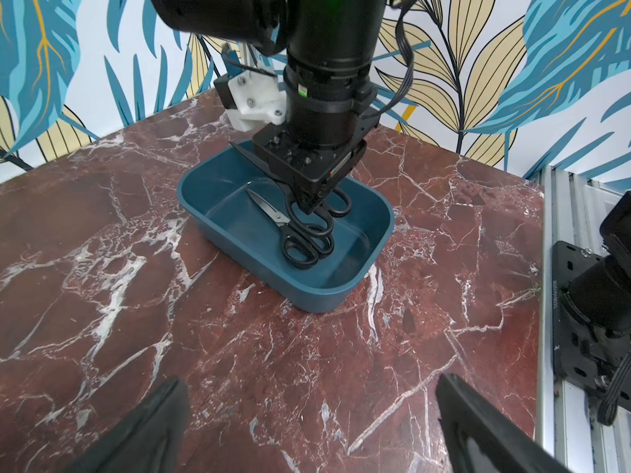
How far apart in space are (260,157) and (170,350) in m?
0.20

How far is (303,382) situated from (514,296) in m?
0.28

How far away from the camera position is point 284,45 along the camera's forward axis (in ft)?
0.55

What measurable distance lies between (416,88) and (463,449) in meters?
0.61

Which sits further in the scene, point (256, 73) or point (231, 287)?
point (231, 287)

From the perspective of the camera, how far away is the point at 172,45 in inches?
21.38

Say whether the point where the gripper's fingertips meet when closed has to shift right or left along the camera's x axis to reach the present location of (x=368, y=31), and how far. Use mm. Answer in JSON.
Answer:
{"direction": "right", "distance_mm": 30}

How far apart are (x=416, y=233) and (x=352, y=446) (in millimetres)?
263

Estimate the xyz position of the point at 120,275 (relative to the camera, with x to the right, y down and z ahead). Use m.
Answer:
(-0.227, 0.043, 0.305)

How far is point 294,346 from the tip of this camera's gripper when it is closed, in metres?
0.19

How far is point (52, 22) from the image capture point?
0.38m

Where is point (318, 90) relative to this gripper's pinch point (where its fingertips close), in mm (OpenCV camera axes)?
(3, -138, 73)

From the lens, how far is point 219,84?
24.1 centimetres

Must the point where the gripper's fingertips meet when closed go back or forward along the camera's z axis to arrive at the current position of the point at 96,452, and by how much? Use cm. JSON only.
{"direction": "back", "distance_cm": 3.5}

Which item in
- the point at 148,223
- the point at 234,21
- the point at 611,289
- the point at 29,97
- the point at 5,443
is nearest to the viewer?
the point at 234,21

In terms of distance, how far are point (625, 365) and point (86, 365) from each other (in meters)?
0.52

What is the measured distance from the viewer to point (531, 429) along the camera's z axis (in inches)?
9.74

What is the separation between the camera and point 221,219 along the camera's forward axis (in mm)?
369

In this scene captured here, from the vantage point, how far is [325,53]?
150mm

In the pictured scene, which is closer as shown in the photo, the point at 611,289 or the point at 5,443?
the point at 5,443

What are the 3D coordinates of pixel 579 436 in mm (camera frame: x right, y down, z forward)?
(243, 172, 247)

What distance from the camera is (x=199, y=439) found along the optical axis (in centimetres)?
21.9

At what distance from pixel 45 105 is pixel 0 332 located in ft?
1.13

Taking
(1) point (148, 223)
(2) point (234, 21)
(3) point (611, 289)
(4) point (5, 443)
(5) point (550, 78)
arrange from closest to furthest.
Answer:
(2) point (234, 21)
(4) point (5, 443)
(3) point (611, 289)
(1) point (148, 223)
(5) point (550, 78)

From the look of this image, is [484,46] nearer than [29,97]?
No

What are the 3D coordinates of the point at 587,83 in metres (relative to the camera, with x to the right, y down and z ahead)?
(0.443, -0.233, 0.436)

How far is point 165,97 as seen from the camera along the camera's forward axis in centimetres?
57.2
